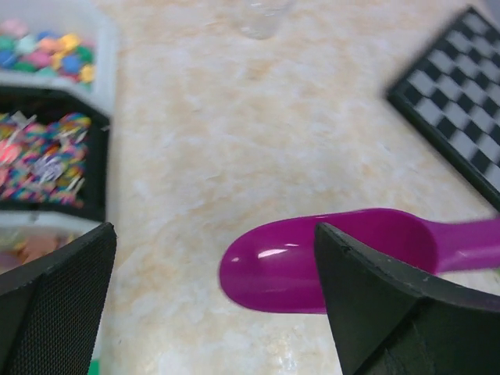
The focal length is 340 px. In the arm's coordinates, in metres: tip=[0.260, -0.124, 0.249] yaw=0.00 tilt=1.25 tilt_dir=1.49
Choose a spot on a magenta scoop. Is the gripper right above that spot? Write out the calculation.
Magenta scoop: pixel (283, 269)
Going straight down, the gripper lands at: (162, 282)
Offset right in the picture ≈ 0.052 m
Offset up in the picture ≈ -0.009 m, after correcting for the viewing angle (in raw pixels, the point is above the landing spot)
Picture right, in the arm's axes = (cos(yaw), sin(yaw)) = (cos(0.00), sin(0.00)) = (1.000, 0.000)
Picture up, in the arm's axes = (-sin(yaw), cos(yaw)) = (0.000, 1.000)
Move = offset right × picture right + offset up × picture up = 0.052 × (1.000, 0.000) + (-0.009) × (0.000, 1.000) = (0.052, -0.009) m
New position = tip + move = (0.260, -0.124) + (0.052, -0.009) = (0.312, -0.133) m
Length of the move = √(0.052² + (-0.009)²) = 0.053 m
Lined up (within 0.02 m)? 0.053 ≥ 0.02, so no
